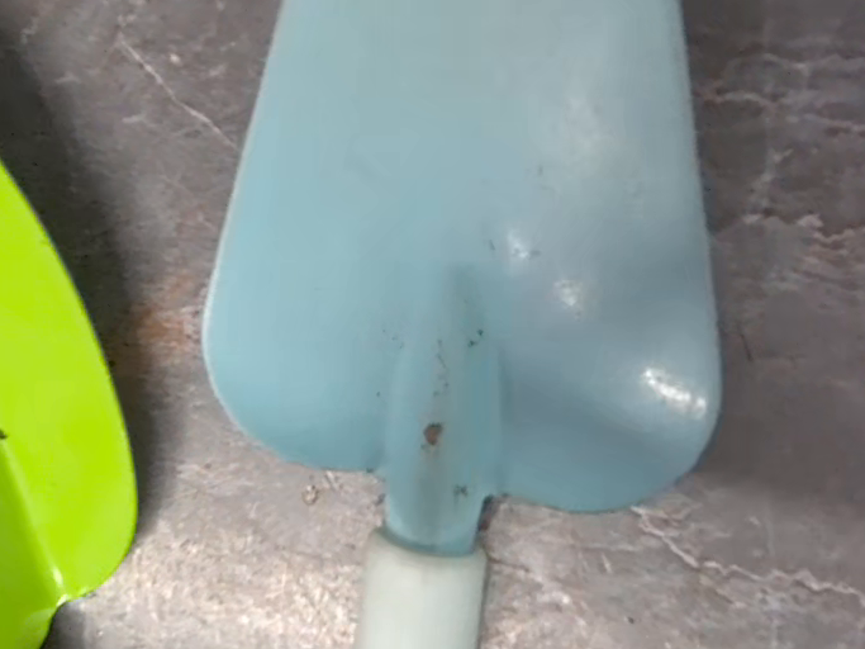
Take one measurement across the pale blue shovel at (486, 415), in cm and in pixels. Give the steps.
Real span: about 6.6 cm
Edge pixels: (256, 439), (722, 392)
Span in the image = sqrt((722 - 256)^2 + (439 - 392)^2) = 468 px
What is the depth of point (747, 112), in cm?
11.6
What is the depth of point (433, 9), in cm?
10.1
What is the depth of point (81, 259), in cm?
14.2
